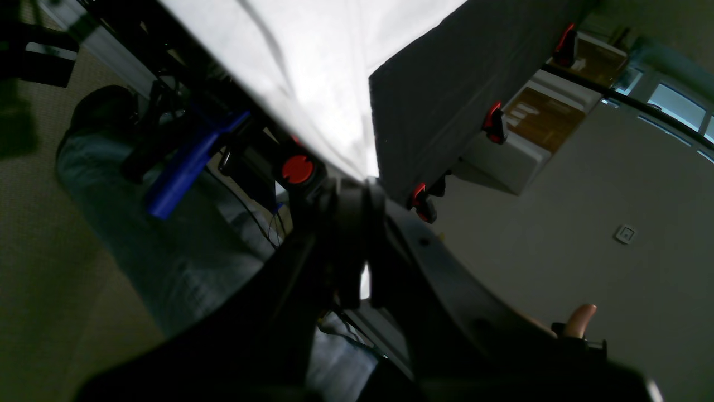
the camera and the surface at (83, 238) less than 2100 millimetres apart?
yes
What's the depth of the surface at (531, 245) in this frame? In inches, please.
65.7 inches
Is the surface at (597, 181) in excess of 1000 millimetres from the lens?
yes
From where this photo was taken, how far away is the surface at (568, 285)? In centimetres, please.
155.7 centimetres
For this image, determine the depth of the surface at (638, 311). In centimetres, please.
145.0 centimetres
